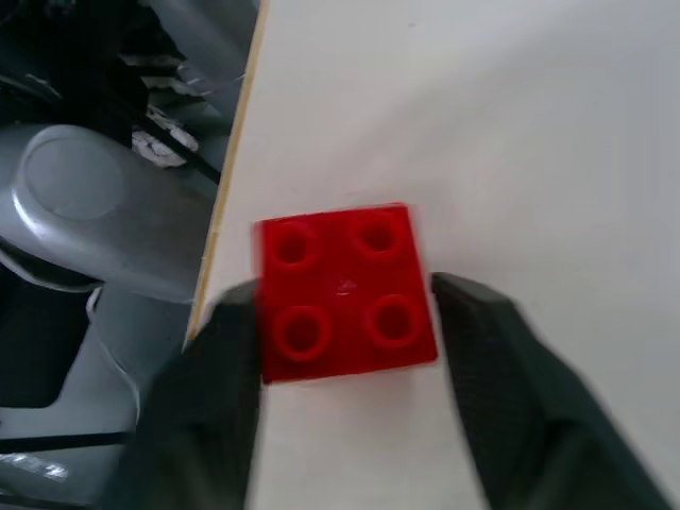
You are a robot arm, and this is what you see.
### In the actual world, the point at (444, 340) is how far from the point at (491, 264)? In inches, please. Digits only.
1.4

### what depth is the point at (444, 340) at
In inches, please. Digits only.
3.7

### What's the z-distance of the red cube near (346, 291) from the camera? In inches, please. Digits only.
3.5

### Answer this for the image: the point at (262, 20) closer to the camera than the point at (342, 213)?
No.

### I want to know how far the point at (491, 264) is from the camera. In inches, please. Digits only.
4.6

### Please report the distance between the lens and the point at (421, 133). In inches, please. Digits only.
5.4

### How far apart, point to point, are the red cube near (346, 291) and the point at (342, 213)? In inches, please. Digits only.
0.7

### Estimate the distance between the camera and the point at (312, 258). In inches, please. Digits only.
3.6

